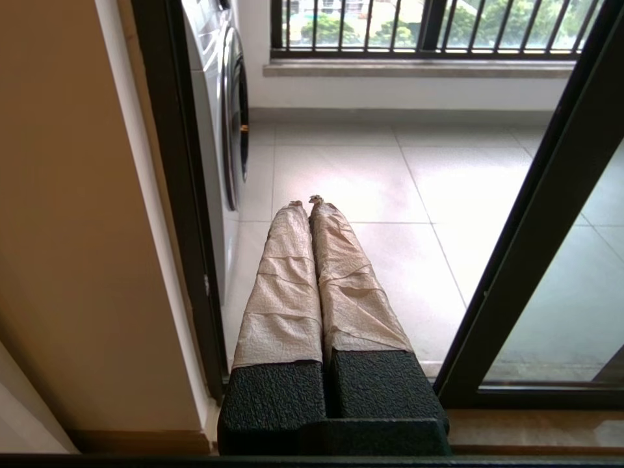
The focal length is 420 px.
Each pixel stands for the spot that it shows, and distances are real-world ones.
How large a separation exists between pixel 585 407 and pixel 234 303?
950mm

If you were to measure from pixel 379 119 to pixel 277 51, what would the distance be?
629 millimetres

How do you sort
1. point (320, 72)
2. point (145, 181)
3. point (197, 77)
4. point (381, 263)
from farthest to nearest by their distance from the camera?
point (320, 72) → point (381, 263) → point (197, 77) → point (145, 181)

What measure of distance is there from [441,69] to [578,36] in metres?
0.70

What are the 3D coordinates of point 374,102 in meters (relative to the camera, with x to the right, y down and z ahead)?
(0.316, -0.682, 2.226)

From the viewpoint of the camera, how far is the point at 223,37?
970 millimetres

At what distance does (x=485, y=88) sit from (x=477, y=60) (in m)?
0.14

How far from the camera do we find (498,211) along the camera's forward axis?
1.72 meters

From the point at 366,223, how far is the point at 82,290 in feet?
3.86

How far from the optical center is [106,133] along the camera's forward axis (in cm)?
42.9

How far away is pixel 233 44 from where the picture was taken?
104.3 cm

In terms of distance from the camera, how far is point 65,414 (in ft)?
2.71

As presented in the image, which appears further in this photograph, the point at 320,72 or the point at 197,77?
the point at 320,72

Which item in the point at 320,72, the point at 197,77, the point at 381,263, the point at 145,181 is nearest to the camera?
the point at 145,181

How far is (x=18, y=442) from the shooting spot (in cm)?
61.4

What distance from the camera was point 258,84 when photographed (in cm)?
210.8

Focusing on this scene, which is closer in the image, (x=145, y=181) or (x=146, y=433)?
(x=145, y=181)

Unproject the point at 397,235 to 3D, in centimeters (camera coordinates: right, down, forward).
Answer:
(31.0, 0.9, 158.3)

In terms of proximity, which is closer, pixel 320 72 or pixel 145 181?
pixel 145 181

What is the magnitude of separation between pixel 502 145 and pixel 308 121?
0.96 metres

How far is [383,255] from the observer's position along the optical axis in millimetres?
1495

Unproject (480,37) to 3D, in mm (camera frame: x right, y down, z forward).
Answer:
(821, -969, 2152)

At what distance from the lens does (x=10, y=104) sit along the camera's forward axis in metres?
0.40
